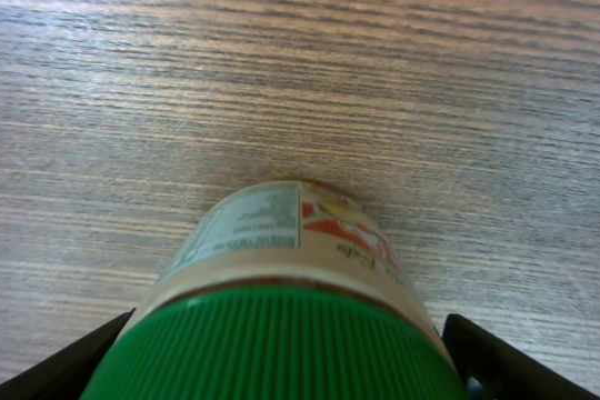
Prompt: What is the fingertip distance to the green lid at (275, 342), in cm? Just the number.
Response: 4.4

